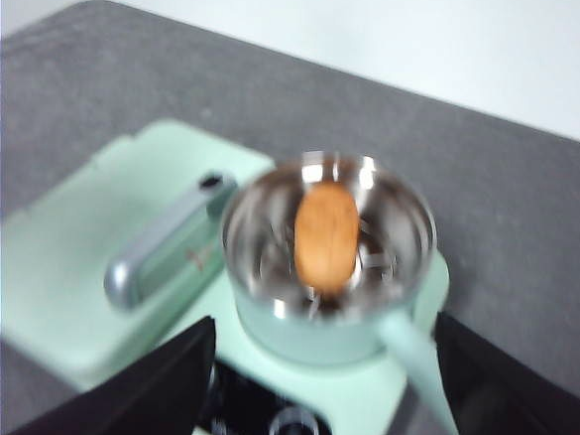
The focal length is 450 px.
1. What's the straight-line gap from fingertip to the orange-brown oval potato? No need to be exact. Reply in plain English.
Straight-line range from the fingertips to the orange-brown oval potato: 21 cm.
